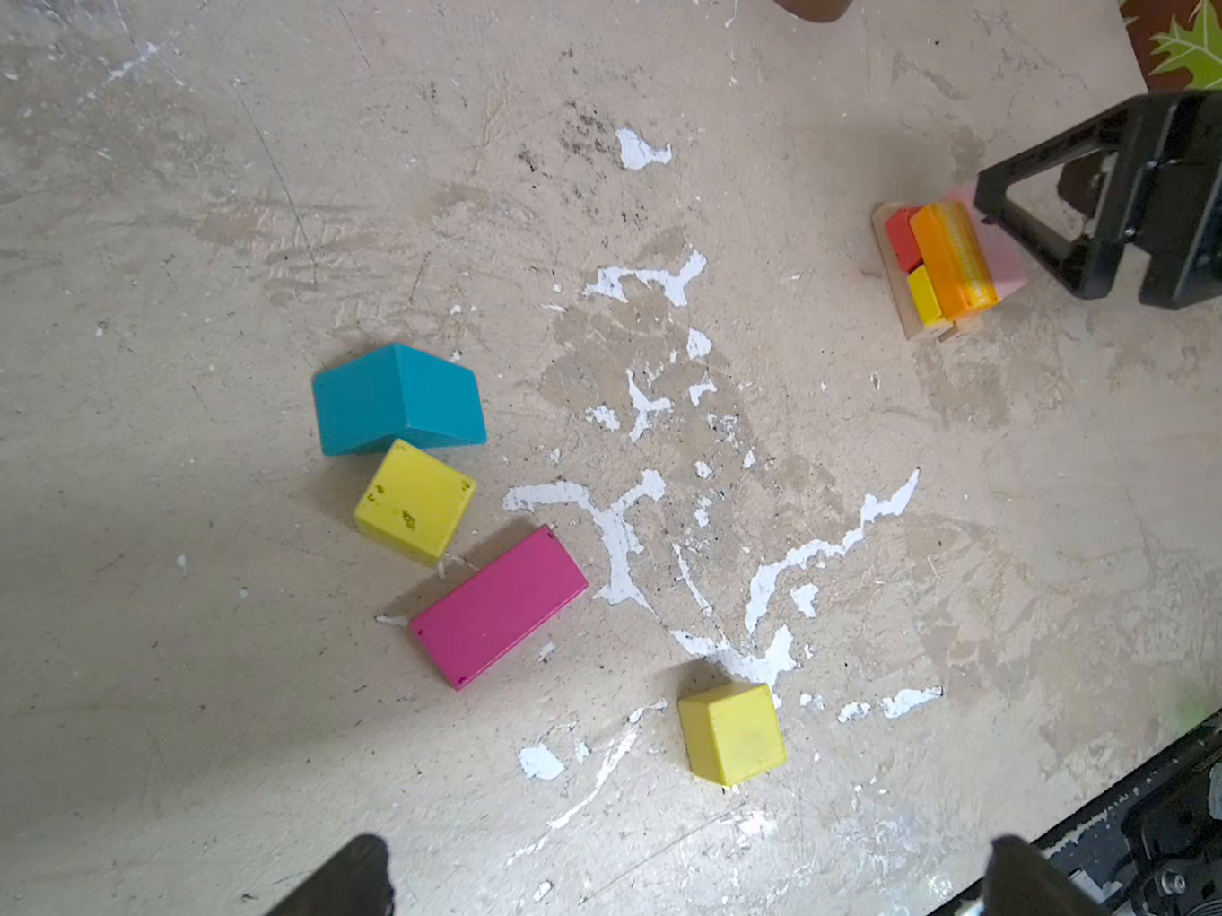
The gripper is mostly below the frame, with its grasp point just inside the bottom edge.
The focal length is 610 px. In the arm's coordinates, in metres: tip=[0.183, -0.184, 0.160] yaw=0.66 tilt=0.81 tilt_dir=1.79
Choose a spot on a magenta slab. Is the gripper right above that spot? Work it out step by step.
Magenta slab: pixel (500, 606)
Spot straight below the gripper: (515, 775)
Offset right in the picture ≈ -0.011 m
Offset up in the picture ≈ 0.057 m
Picture right, in the arm's axes = (cos(yaw), sin(yaw)) = (cos(0.66), sin(0.66)) = (0.790, 0.613)
Picture up, in the arm's axes = (-sin(yaw), cos(yaw)) = (-0.613, 0.790)
Move = offset right × picture right + offset up × picture up = -0.011 × (0.790, 0.613) + 0.057 × (-0.613, 0.790) = (-0.044, 0.038) m
Goal = tip + move = (0.183, -0.184) + (-0.044, 0.038) = (0.139, -0.146) m
Distance to move = √((-0.044)² + 0.038²) = 0.058 m
Lined up (within 0.02 m)? 0.058 ≥ 0.02, so no
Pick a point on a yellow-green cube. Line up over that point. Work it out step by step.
Yellow-green cube: pixel (414, 502)
Spot straight below the gripper: (515, 775)
Offset right in the picture ≈ -0.044 m
Offset up in the picture ≈ 0.086 m
Picture right, in the arm's axes = (cos(yaw), sin(yaw)) = (cos(0.66), sin(0.66)) = (0.790, 0.613)
Picture up, in the arm's axes = (-sin(yaw), cos(yaw)) = (-0.613, 0.790)
Move = offset right × picture right + offset up × picture up = -0.044 × (0.790, 0.613) + 0.086 × (-0.613, 0.790) = (-0.087, 0.041) m
Goal = tip + move = (0.183, -0.184) + (-0.087, 0.041) = (0.096, -0.143) m
Distance to move = √((-0.087)² + 0.041²) = 0.096 m
Lined up before moving (within 0.02 m)? 0.096 ≥ 0.02, so no
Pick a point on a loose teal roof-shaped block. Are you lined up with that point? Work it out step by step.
Loose teal roof-shaped block: pixel (397, 397)
Spot straight below the gripper: (515, 775)
Offset right in the picture ≈ -0.053 m
Offset up in the picture ≈ 0.121 m
Picture right, in the arm's axes = (cos(yaw), sin(yaw)) = (cos(0.66), sin(0.66)) = (0.790, 0.613)
Picture up, in the arm's axes = (-sin(yaw), cos(yaw)) = (-0.613, 0.790)
Move = offset right × picture right + offset up × picture up = -0.053 × (0.790, 0.613) + 0.121 × (-0.613, 0.790) = (-0.116, 0.063) m
Goal = tip + move = (0.183, -0.184) + (-0.116, 0.063) = (0.067, -0.121) m
Distance to move = √((-0.116)² + 0.063²) = 0.132 m
Lined up (within 0.02 m)? 0.132 ≥ 0.02, so no
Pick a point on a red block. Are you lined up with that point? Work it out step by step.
Red block: pixel (901, 238)
Spot straight below the gripper: (515, 775)
Offset right in the picture ≈ 0.192 m
Offset up in the picture ≈ 0.260 m
Picture right, in the arm's axes = (cos(yaw), sin(yaw)) = (cos(0.66), sin(0.66)) = (0.790, 0.613)
Picture up, in the arm's axes = (-sin(yaw), cos(yaw)) = (-0.613, 0.790)
Move = offset right × picture right + offset up × picture up = 0.192 × (0.790, 0.613) + 0.260 × (-0.613, 0.790) = (-0.008, 0.323) m
Goal = tip + move = (0.183, -0.184) + (-0.008, 0.323) = (0.175, 0.139) m
Distance to move = √((-0.008)² + 0.323²) = 0.323 m
Lined up (within 0.02 m)? 0.323 ≥ 0.02, so no
